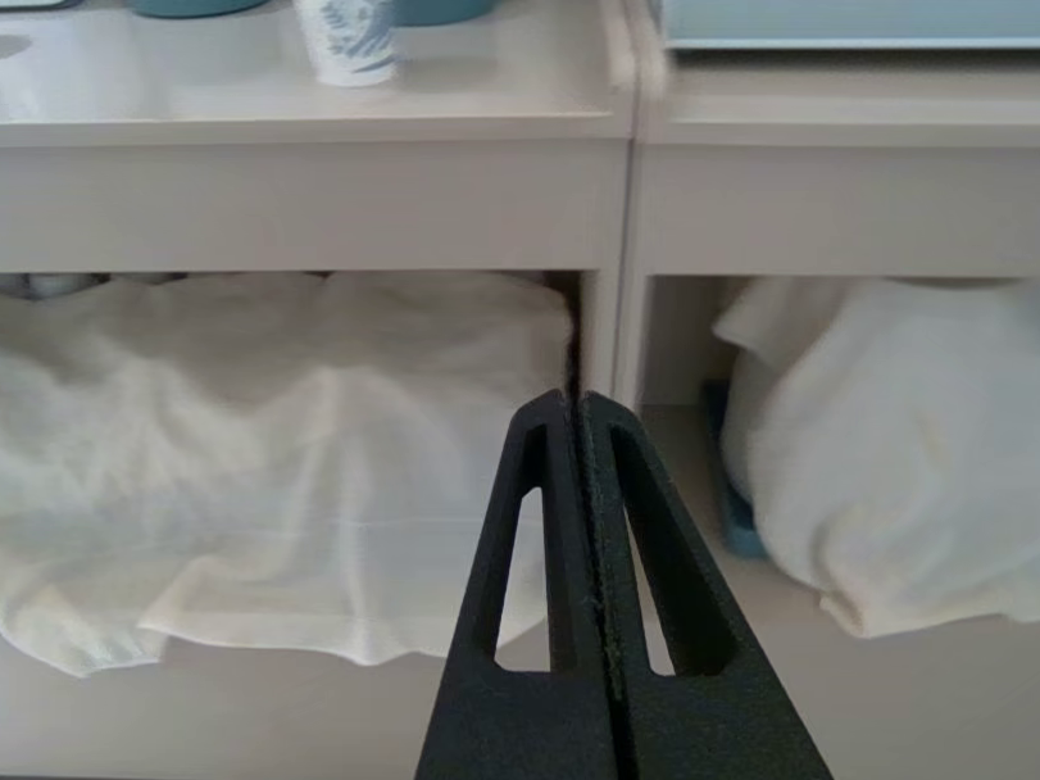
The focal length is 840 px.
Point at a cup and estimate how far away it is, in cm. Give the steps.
Position in the image: (332, 40)
Edge pixels: (307, 43), (393, 43)
Apparent size = 393 - 307 = 86 px
Real size ~ 5.3 cm
Depth = focal length * real size / apparent size = 840 * 5.3 / 86 = 51.8 cm
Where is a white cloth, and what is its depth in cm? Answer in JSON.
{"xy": [196, 450], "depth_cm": 80.2}
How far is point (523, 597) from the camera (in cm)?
78.7
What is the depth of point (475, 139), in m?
0.497
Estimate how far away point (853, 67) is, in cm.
53.8
